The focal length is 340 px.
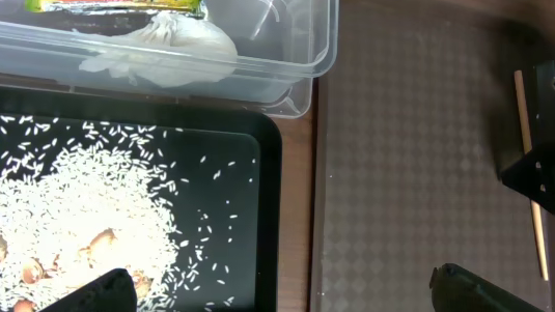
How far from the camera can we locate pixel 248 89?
0.277 metres

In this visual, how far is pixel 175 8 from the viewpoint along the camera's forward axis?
11.19 inches

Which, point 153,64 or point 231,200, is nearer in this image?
point 153,64

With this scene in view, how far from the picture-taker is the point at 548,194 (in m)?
0.293

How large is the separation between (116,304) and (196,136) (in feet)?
0.725

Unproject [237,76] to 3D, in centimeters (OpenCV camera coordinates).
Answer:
(-2.8, -5.6, 24.0)

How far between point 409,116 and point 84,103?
303 mm

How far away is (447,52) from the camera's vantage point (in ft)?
1.239

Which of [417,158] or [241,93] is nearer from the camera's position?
[241,93]

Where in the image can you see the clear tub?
(303, 82)

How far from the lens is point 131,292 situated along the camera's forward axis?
96mm

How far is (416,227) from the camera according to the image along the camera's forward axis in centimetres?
33.6

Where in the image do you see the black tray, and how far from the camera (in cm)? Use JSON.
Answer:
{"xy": [256, 186], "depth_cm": 30.5}

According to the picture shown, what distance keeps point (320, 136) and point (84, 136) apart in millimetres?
205

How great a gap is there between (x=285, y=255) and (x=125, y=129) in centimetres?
17.7

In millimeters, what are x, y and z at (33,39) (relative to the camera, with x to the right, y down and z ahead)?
(-135, -64, 188)

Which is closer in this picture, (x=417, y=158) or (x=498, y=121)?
(x=417, y=158)

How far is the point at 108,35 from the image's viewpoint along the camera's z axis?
28.2cm

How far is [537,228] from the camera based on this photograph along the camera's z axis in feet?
1.213
